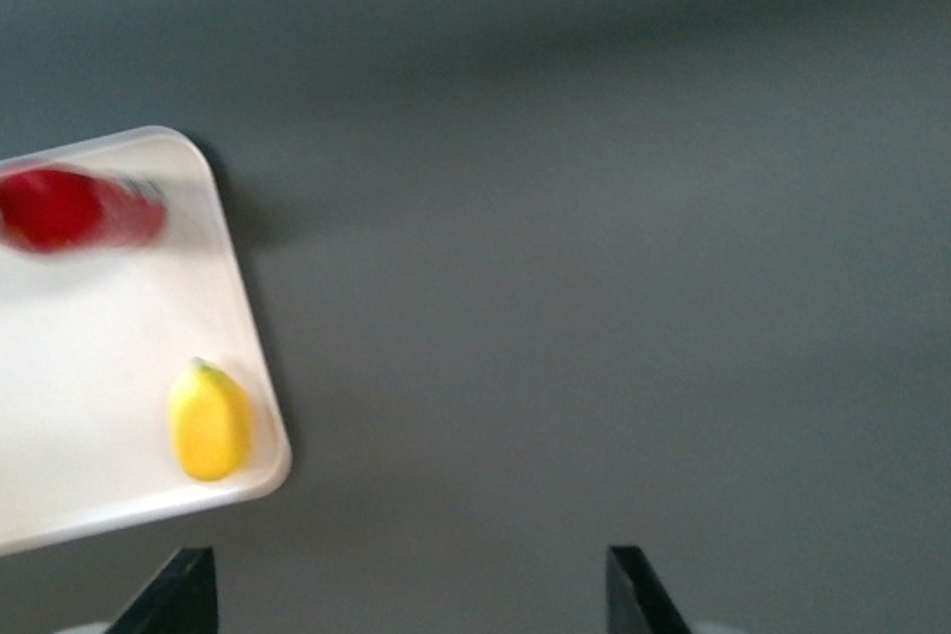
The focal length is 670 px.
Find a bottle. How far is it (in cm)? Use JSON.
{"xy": [45, 209], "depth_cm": 32.9}
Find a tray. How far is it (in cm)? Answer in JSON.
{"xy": [33, 367], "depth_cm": 47.2}
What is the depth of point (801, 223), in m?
0.47
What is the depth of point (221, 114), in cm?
45.3
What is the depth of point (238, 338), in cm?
47.3
